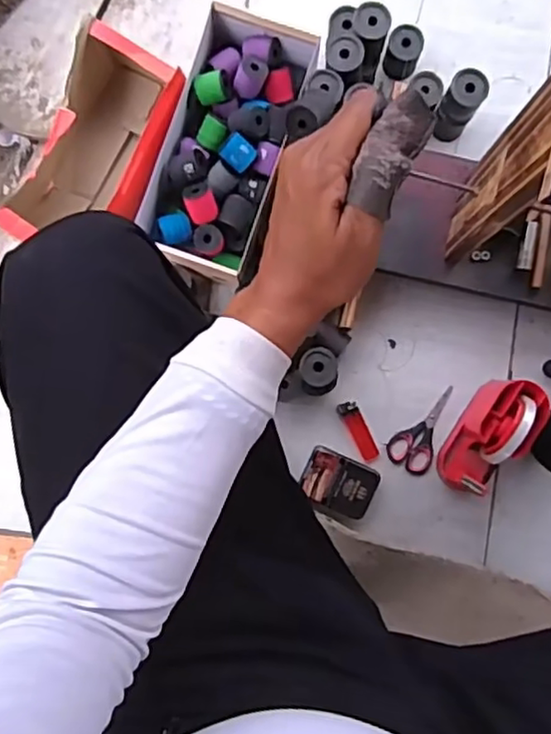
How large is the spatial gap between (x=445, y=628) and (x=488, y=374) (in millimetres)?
338

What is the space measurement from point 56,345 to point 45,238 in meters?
0.074

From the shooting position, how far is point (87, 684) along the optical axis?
13.29 inches

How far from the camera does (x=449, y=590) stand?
81.0cm

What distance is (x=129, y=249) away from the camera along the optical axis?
1.474 ft

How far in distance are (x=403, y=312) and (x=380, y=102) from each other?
490mm

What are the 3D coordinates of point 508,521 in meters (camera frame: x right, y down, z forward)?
(0.304, 0.202, 0.825)

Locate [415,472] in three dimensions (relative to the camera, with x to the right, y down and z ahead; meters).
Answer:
(0.182, 0.138, 0.826)

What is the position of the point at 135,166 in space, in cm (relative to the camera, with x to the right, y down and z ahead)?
(-15.9, -22.8, 74.7)

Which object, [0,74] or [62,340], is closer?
[62,340]

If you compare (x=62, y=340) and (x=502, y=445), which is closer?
(x=62, y=340)

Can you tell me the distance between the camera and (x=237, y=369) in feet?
1.311

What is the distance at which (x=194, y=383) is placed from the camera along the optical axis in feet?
1.331

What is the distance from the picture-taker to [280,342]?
418 mm

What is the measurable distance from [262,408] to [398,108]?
0.195 metres

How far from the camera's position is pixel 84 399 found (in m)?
0.450

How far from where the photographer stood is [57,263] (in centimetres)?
45.1

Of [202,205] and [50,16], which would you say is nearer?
[202,205]

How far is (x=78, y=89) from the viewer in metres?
0.775

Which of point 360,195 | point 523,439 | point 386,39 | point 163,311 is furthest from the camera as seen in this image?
point 386,39

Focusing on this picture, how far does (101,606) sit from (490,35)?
0.844 m

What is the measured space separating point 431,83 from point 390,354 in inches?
13.23

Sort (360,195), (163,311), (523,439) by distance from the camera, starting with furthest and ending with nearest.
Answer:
(523,439) → (163,311) → (360,195)
